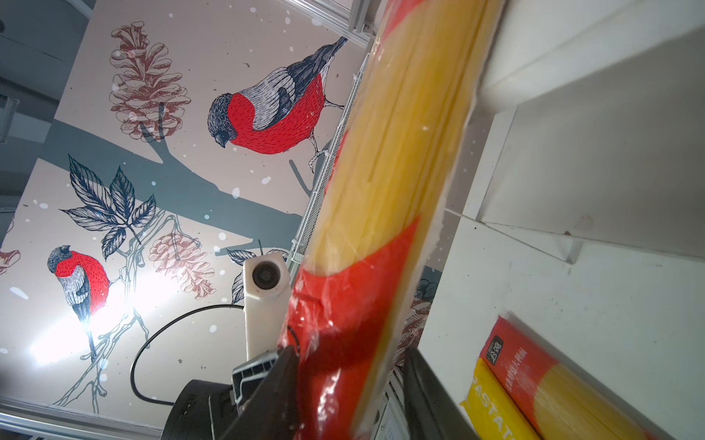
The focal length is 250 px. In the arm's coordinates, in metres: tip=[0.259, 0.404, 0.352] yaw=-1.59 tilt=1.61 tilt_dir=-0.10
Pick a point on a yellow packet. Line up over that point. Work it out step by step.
Yellow packet: pixel (498, 419)
Where the gripper would land: (348, 357)
Error right in the picture ≈ -0.171 m (measured in the arm's xy plane; from this camera angle, the point appears right of the landing spot)
Error up in the picture ≈ 0.153 m (measured in the arm's xy plane; from this camera angle, the point appears below the landing spot)
Picture right, in the arm's axes = (cos(yaw), sin(yaw)) = (cos(-1.59), sin(-1.59)) = (-0.019, -1.000)
Picture up, in the arm's axes = (-sin(yaw), cos(yaw)) = (1.000, -0.019)
Move = error right · picture right + error up · picture up = -0.171 · (-0.019, -1.000) + 0.153 · (1.000, -0.019) = (0.156, 0.168) m
Target = tip + move = (0.259, 0.404) + (0.156, 0.168) = (0.415, 0.572) m
Distance to move = √(0.156² + 0.168²) = 0.229 m
Lined up before moving (within 0.02 m)? 0.229 ≥ 0.02, so no
